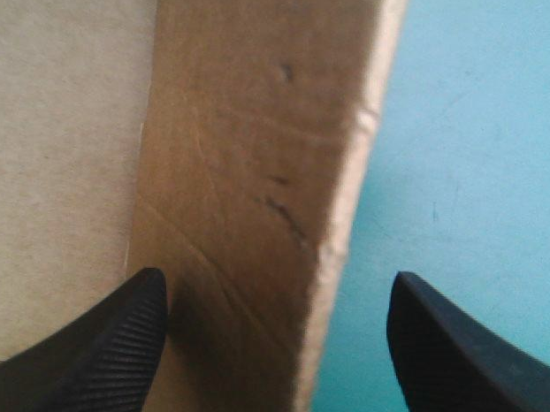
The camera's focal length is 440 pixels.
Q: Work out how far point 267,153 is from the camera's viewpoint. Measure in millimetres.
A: 88 millimetres
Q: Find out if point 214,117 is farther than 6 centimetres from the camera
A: Yes
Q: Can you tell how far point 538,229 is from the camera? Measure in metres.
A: 0.170 metres
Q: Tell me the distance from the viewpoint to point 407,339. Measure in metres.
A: 0.109 metres
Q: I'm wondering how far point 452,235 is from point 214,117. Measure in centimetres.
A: 11.1 centimetres
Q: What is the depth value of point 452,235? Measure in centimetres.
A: 17.1 centimetres
